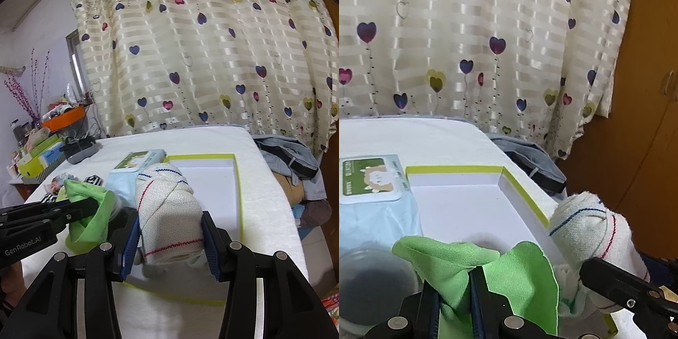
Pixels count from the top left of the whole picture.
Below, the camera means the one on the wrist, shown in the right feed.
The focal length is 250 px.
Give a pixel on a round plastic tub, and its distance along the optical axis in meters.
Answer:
[370,291], 0.133 meters

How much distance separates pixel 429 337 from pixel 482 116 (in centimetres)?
89.5

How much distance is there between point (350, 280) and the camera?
131mm

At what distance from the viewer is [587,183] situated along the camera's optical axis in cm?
109.2

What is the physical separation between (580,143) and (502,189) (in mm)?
808

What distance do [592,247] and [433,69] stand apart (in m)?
0.714

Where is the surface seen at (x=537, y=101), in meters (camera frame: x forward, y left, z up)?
(0.960, -0.120, 0.268)

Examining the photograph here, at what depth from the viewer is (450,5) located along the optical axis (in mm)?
596

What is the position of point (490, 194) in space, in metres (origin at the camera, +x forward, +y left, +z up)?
(0.364, 0.027, -0.037)

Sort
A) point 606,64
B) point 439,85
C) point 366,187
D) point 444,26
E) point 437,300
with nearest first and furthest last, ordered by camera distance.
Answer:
point 437,300 → point 366,187 → point 444,26 → point 439,85 → point 606,64

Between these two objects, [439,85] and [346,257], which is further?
[439,85]

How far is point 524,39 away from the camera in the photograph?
795 millimetres

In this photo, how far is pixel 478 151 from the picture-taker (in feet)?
1.607

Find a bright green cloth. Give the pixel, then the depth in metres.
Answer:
(510, 283), 0.111 metres

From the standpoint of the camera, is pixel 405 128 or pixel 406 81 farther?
pixel 406 81

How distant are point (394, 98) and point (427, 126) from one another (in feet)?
0.678

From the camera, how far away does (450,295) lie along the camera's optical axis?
8.9cm

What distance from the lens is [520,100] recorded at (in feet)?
2.996

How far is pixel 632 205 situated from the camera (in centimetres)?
91.5
